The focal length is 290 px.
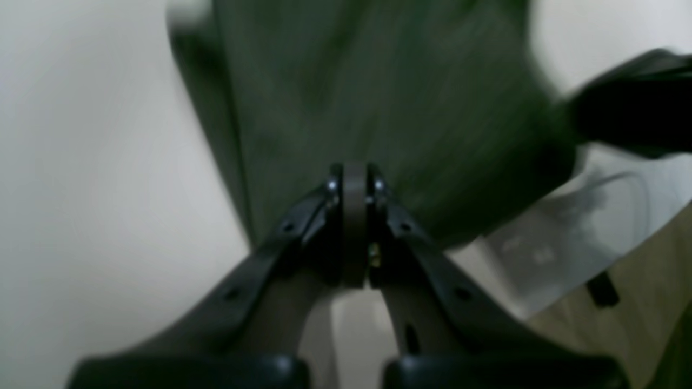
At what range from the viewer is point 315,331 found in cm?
15.2

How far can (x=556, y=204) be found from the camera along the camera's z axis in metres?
0.214

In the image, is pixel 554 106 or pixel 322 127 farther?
pixel 554 106

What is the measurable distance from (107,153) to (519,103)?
26.2 cm

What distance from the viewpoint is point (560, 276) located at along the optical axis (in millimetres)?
203

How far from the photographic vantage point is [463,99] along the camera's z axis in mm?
208

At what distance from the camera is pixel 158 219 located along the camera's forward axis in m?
0.146

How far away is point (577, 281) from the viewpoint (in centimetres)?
20.6

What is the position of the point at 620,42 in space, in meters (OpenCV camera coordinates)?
(0.247, -0.143, 0.265)

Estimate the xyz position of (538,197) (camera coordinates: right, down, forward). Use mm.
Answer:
(130, 0, 203)

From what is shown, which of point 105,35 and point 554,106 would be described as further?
point 554,106

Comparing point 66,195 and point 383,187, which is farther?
point 66,195

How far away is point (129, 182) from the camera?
14.6 centimetres

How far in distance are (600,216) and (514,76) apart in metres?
0.126

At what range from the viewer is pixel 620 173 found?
0.778ft

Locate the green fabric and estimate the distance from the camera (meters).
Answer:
(378,108), 0.186 meters

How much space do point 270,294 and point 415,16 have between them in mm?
225

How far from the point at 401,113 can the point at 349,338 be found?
0.138 meters
